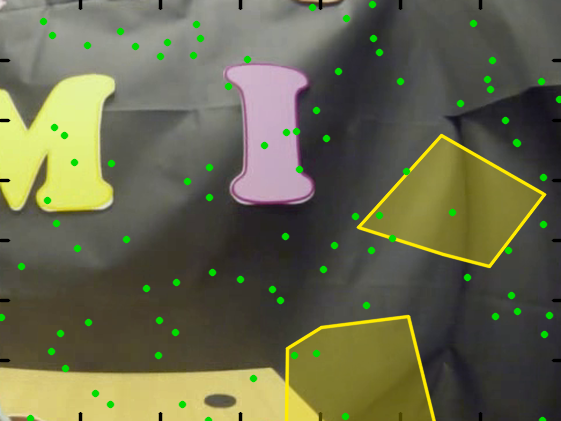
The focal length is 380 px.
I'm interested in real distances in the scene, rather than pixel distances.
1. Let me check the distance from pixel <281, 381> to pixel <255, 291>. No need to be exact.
Between pixel <281, 381> and pixel <255, 291>, the distance is 20 centimeters.
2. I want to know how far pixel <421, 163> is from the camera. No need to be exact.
As far as I can tell, pixel <421, 163> is 74 centimeters from the camera.
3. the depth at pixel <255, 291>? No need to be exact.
The photo places pixel <255, 291> at a depth of 67 centimeters.
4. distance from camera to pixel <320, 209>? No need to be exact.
From where the picture was taken, pixel <320, 209> is about 69 centimeters away.
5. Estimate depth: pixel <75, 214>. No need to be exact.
The z-distance from the camera to pixel <75, 214> is 60 centimeters.
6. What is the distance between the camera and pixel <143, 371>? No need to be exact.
Pixel <143, 371> lies at roughly 62 centimeters from the camera.
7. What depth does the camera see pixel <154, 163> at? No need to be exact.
Pixel <154, 163> has a depth from the camera of 64 centimeters.
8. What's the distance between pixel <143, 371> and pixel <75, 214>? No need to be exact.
A straight line from pixel <143, 371> to pixel <75, 214> would be 37 centimeters long.
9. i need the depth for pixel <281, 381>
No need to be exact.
Pixel <281, 381> has a depth from the camera of 63 centimeters.
